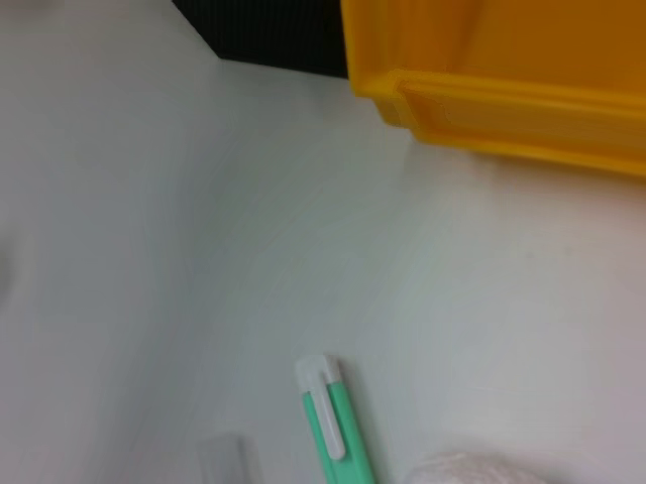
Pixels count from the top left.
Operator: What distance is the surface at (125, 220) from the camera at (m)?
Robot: Around 0.279 metres.
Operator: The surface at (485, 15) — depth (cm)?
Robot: The depth is 24.1 centimetres.
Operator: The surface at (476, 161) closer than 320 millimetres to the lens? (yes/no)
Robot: yes
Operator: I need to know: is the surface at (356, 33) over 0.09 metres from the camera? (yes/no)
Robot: yes
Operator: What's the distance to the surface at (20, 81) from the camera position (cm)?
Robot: Its depth is about 32.9 centimetres.
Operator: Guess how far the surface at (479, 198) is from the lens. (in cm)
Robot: Close to 22.8 centimetres.
